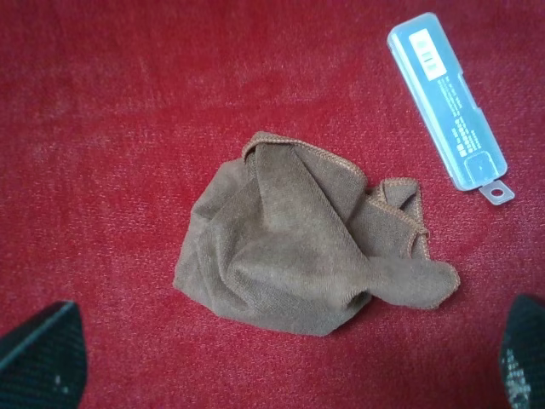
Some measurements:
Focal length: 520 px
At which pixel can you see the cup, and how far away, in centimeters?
not in the image

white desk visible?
no

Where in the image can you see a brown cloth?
(x=298, y=247)

